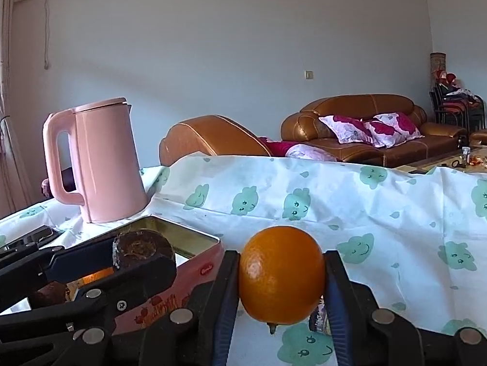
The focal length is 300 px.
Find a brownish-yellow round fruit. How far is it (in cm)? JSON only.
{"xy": [281, 276], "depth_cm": 10.1}
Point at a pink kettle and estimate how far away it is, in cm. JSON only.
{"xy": [104, 160], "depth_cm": 45.9}
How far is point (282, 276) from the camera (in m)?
0.101
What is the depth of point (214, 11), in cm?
237.9
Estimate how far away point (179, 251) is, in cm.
36.0
